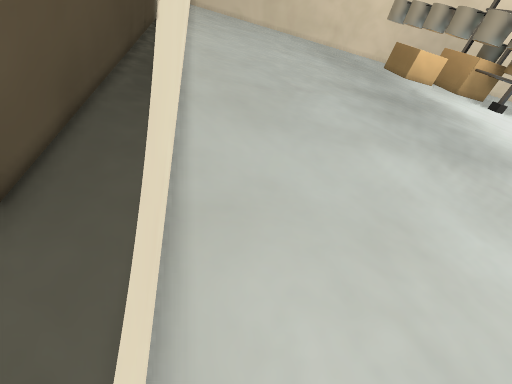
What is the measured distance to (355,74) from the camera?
223.3cm

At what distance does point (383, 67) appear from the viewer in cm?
347.8

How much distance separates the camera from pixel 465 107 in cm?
244.7

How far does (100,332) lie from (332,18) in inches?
169.52

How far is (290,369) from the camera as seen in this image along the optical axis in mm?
282

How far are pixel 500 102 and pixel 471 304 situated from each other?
3360 mm

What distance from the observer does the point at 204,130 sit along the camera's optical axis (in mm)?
671

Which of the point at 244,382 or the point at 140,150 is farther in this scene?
the point at 140,150

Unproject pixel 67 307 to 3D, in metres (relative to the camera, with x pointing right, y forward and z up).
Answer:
(-0.186, 0.273, -0.114)

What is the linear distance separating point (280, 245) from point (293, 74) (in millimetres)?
1344

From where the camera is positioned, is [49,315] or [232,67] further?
[232,67]

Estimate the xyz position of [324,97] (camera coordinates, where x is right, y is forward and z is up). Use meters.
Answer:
(0.321, 1.292, 0.443)

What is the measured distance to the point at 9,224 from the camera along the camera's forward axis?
32.8cm

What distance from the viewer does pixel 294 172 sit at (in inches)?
24.53

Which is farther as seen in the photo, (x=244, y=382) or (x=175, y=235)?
(x=175, y=235)

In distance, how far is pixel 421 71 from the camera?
305.0 cm

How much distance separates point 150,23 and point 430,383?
74.46 inches

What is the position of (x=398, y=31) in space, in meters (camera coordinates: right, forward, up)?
(2.005, 3.879, 2.258)

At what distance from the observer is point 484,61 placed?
9.843 feet

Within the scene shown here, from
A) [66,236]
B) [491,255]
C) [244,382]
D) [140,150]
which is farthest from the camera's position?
[491,255]

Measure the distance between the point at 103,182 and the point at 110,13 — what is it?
58.7cm

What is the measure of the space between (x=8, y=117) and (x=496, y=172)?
143.0cm

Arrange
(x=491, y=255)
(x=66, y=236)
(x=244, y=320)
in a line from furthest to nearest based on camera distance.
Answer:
1. (x=491, y=255)
2. (x=66, y=236)
3. (x=244, y=320)
